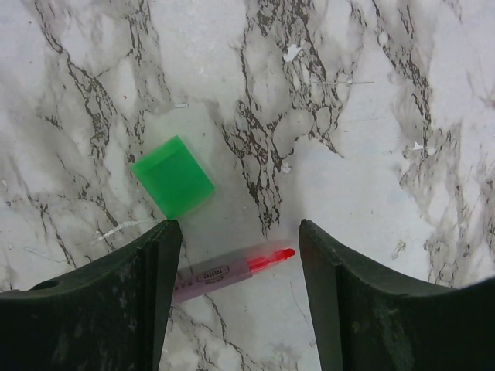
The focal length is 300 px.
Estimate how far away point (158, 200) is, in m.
0.138
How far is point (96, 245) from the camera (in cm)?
15.0
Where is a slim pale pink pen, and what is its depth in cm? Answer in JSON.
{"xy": [224, 274], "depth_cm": 15.6}
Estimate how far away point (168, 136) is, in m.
0.143
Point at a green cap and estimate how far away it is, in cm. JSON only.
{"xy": [172, 175], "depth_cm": 13.5}
